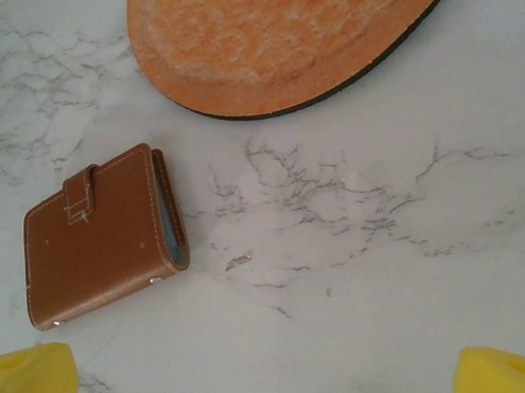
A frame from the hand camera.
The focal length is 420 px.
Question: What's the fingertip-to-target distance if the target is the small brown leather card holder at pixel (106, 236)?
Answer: 15.4 cm away.

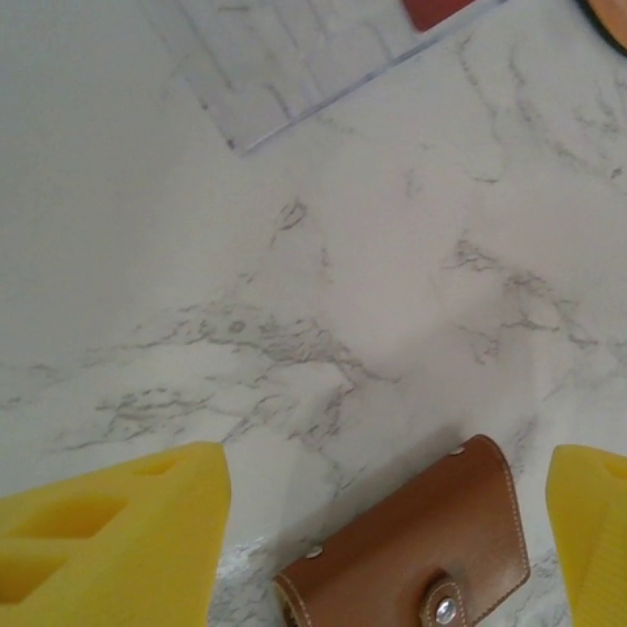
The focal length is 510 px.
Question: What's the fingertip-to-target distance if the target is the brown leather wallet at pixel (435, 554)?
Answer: 12.3 cm away.

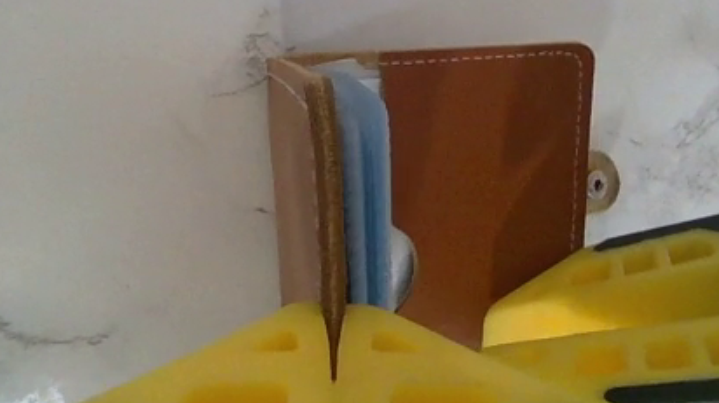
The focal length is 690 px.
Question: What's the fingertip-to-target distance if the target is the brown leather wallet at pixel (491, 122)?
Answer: 9.0 cm away.

